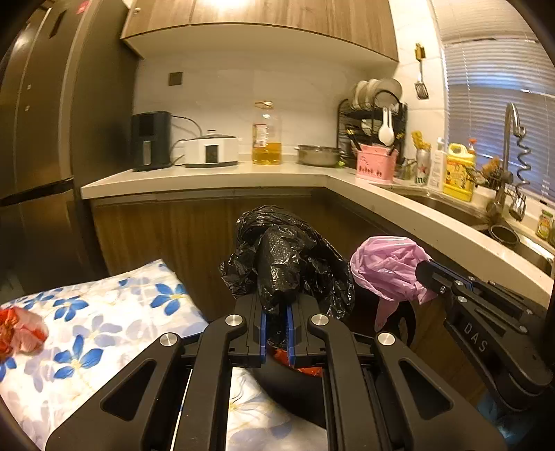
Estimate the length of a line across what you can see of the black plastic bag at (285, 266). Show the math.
Real span ≈ 7.8 cm
Edges: (235, 242), (354, 299)
Span in the image = √((354 - 235)² + (299 - 242)²) = 132 px
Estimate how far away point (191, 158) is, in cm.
91.4
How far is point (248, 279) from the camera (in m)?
0.113
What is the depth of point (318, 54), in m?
1.021
